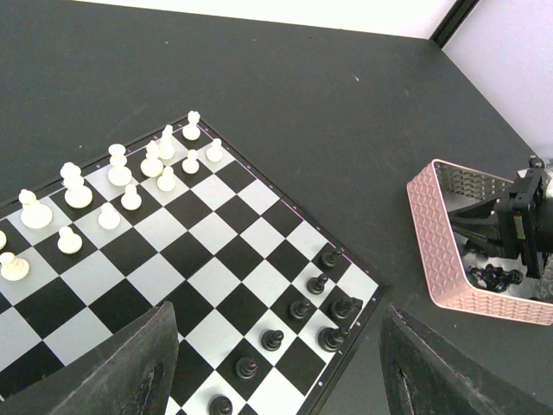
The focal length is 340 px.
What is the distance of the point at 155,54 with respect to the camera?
0.430 meters

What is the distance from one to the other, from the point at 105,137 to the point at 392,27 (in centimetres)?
64.9

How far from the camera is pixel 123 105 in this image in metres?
0.368

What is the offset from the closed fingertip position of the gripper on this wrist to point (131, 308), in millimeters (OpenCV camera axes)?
(-107, 38, 150)

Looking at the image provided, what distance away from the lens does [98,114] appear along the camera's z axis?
0.350 metres

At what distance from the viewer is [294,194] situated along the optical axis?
14.74 inches

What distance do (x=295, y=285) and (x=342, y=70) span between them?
1.317 ft

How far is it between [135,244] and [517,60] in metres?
0.777

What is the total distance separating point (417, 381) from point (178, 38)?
0.505 metres

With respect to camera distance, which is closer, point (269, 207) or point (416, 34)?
point (269, 207)

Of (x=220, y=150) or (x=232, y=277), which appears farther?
(x=220, y=150)

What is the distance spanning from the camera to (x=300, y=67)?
1.707ft

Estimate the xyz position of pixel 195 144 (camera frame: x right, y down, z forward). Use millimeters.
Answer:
(-85, -67, 349)

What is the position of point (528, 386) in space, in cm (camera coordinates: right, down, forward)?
(25.1, 17.6, 33.6)

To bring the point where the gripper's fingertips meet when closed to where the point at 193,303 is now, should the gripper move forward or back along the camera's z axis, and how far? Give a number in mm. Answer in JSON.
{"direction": "forward", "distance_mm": 165}

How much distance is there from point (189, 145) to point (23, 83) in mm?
181

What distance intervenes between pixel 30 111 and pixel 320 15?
51.4cm

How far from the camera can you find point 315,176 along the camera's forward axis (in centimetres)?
40.0

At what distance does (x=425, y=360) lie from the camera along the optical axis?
0.067 meters

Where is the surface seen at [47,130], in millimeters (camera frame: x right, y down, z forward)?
(-220, -75, 321)

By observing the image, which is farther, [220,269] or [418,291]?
[418,291]

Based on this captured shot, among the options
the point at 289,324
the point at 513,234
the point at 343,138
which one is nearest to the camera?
the point at 289,324

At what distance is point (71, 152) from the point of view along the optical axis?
1.035 feet

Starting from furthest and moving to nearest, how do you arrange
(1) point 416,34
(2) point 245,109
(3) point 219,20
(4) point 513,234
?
(1) point 416,34 → (3) point 219,20 → (2) point 245,109 → (4) point 513,234

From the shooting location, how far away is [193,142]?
0.349 metres

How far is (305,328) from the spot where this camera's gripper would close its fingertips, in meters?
0.195

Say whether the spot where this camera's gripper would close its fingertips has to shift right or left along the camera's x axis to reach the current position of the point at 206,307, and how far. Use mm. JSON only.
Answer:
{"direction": "left", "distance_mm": 56}
